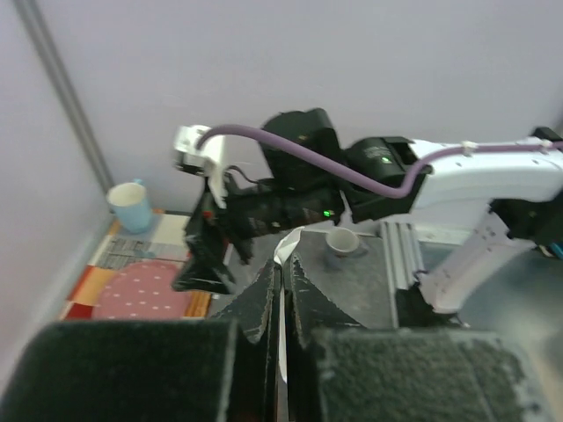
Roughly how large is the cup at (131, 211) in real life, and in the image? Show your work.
Real size ~ 12.8 cm
Opposite edges: (123, 184), (138, 233)
Size in pixels = sqrt((138 - 123)**2 + (233 - 184)**2) = 51 px
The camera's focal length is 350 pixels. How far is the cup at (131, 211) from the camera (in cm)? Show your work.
Distance from the camera = focal length * real size / size in pixels = 350 * 12.8 / 51 = 87.8 cm
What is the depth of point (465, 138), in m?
0.719
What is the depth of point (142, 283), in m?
0.760
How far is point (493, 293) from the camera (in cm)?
78.4
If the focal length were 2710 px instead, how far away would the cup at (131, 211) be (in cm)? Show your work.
Distance from the camera = focal length * real size / size in pixels = 2710 * 12.8 / 51 = 680.2 cm
